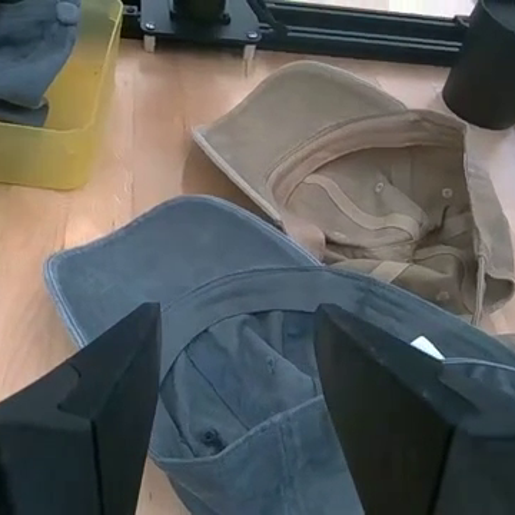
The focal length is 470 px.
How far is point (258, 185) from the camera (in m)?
0.378
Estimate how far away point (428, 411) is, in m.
0.062
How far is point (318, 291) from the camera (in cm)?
30.2
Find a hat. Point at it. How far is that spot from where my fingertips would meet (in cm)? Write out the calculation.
Where the fingertips would meet: pixel (235, 334), depth ≈ 10.9 cm
Hat: pixel (346, 162), depth ≈ 40.5 cm
Ahead = object depth − fingertip depth = 40.5 − 10.9 = 29.6 cm
Right of the fingertips ≈ 12.6 cm
Down from the fingertips ≈ -9.9 cm
Straight-line distance = √(ahead² + right² + down²) = √(29.6² + 12.6² + (-9.9)²) = 33.7 cm
